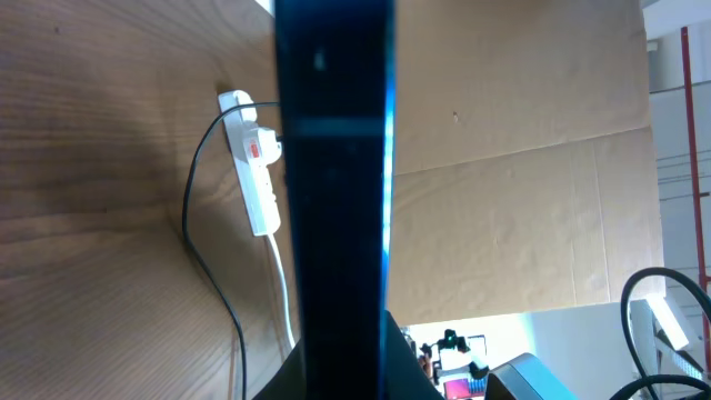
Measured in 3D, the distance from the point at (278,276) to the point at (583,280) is 74cm.
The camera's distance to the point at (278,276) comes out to 58cm.
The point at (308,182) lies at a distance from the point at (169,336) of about 34cm.
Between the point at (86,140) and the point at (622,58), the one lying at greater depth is the point at (622,58).
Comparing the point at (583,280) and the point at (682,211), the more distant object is the point at (682,211).
